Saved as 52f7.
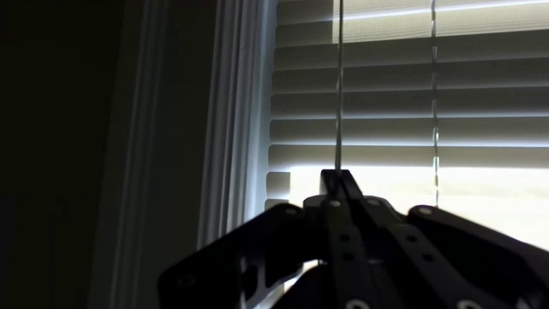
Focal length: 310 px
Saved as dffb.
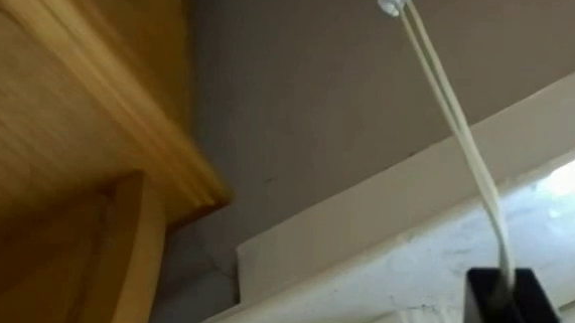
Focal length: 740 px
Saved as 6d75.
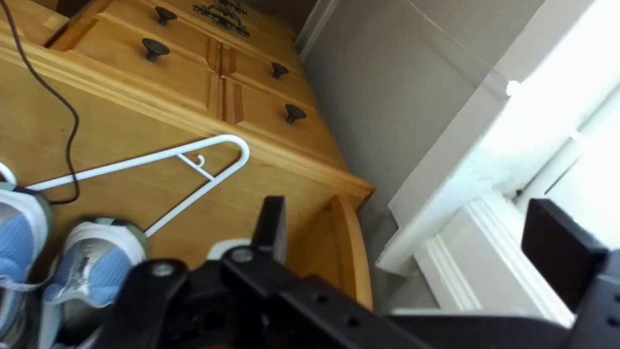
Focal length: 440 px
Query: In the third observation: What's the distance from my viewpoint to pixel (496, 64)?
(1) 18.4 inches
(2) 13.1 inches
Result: (1) 18.4 inches
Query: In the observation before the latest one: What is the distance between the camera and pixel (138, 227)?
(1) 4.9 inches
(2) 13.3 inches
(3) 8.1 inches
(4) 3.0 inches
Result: (2) 13.3 inches
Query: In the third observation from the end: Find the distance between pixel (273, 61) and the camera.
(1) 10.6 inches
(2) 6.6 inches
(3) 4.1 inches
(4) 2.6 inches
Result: (1) 10.6 inches
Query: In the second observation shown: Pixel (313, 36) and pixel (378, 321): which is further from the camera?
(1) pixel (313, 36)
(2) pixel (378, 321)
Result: (1) pixel (313, 36)
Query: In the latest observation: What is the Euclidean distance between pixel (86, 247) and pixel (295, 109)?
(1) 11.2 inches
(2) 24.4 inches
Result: (1) 11.2 inches
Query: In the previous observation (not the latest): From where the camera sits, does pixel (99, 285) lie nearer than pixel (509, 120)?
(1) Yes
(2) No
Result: (1) Yes
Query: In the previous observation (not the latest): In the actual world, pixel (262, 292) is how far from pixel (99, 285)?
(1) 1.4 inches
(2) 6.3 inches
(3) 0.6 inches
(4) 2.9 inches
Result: (4) 2.9 inches
